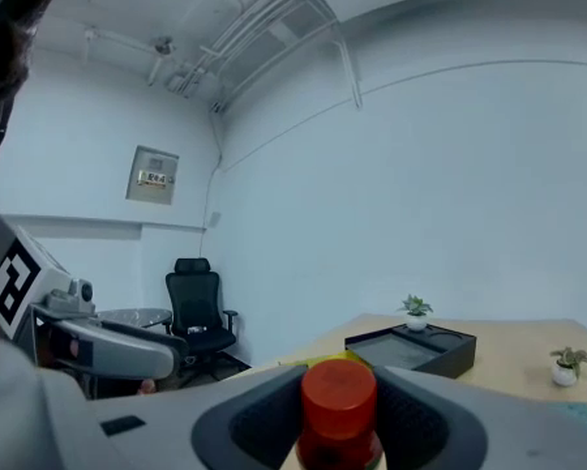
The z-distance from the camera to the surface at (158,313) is 128.1 cm.
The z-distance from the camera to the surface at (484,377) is 22.1 cm.
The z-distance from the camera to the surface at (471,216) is 66.5 cm.
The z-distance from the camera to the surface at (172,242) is 200.2 cm.
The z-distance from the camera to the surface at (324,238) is 122.3 cm.
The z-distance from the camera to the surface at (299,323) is 129.0 cm.
